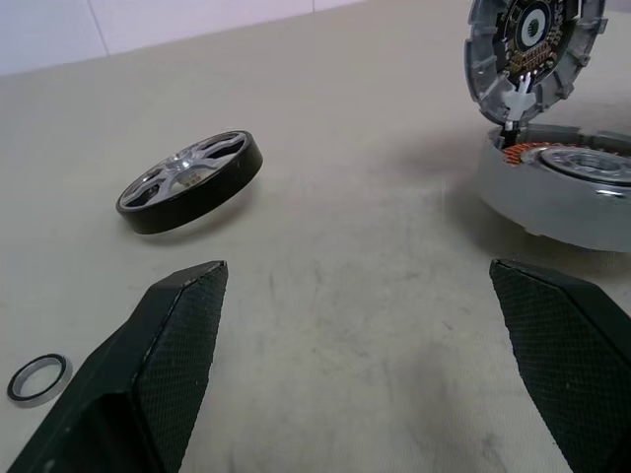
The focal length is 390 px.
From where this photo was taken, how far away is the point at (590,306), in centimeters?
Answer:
Depth: 7.0 cm.
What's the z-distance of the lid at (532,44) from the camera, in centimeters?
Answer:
That's 16.7 cm.
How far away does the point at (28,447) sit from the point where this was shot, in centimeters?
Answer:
5.2 cm from the camera.
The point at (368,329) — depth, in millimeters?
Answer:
Its depth is about 145 mm.
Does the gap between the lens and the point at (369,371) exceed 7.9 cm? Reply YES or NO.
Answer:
YES.
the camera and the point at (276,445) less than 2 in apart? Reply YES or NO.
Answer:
NO.
